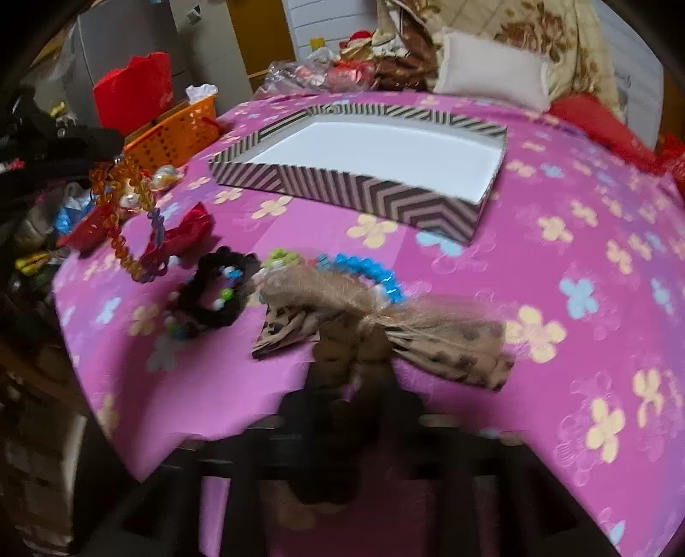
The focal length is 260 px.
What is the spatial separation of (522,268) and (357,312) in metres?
0.12

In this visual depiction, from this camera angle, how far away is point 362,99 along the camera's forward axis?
50.4cm

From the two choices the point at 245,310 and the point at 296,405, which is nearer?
the point at 296,405

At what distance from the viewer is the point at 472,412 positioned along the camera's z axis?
4.34 inches

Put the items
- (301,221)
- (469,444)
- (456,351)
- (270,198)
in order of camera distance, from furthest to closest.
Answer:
(270,198), (301,221), (456,351), (469,444)

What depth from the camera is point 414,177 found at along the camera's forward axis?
23.3 centimetres

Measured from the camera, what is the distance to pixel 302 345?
147 mm

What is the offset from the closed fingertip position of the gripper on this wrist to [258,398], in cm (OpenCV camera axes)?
(-4.8, 1.4, 0.3)

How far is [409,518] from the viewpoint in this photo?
87mm

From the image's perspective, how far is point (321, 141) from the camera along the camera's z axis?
1.067 ft

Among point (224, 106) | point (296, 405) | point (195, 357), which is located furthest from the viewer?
point (224, 106)

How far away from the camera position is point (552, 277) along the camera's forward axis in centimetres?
14.5

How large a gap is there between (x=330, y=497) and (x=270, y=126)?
441mm

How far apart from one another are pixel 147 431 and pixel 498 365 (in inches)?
8.39

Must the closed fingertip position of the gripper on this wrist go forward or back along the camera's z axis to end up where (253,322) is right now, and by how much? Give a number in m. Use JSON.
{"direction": "forward", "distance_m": 0.033}

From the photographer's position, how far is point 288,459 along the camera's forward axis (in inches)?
2.50

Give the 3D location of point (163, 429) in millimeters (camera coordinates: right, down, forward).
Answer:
(-114, 79, 124)

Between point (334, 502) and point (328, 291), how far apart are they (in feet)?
0.33

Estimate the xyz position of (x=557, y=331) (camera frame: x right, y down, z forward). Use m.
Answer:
(0.130, 0.016, 0.123)

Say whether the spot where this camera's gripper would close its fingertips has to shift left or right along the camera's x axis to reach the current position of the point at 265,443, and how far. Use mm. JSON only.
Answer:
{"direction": "left", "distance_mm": 25}

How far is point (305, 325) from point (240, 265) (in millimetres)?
80

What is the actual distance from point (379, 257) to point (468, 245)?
0.07m

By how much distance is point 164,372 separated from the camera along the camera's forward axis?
14.9 cm

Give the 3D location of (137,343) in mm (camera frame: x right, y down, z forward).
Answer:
(-171, 32, 168)

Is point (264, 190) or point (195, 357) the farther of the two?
point (264, 190)

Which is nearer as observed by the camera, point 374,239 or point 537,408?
point 537,408

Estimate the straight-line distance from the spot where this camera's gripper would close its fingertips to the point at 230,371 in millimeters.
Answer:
71
